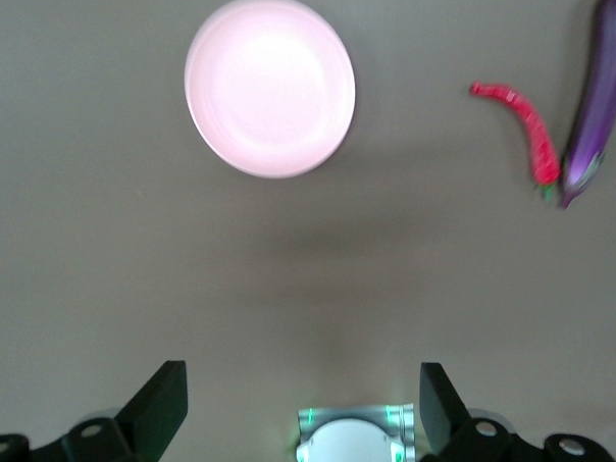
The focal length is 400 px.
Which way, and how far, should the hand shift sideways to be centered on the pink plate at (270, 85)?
left: 6.0 centimetres
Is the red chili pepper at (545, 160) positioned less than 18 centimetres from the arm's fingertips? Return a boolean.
false
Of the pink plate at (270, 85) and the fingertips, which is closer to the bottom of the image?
the fingertips
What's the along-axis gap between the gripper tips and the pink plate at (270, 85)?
32.3 centimetres
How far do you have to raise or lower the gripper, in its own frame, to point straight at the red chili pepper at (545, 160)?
up: 10.9 centimetres
